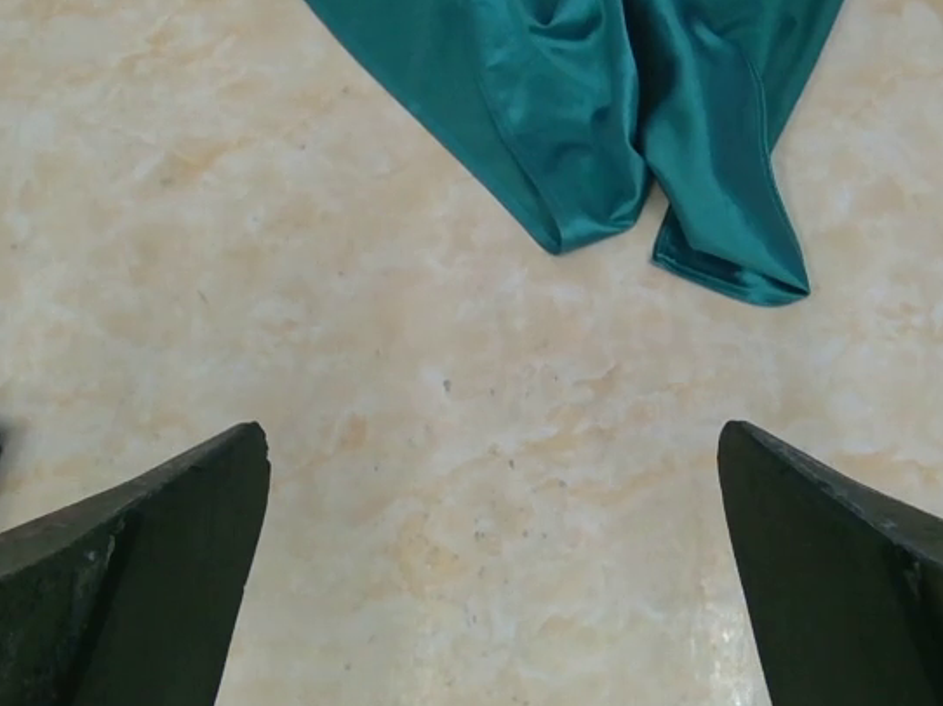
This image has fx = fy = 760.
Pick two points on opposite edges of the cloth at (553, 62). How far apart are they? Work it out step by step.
True span ≈ 30.4 cm
Edges: (326, 24), (794, 104)
Span in the image = √((794 − 326)² + (104 − 24)²) = 475 px
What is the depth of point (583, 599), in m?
0.384
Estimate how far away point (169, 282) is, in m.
0.448
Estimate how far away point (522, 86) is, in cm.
45.9
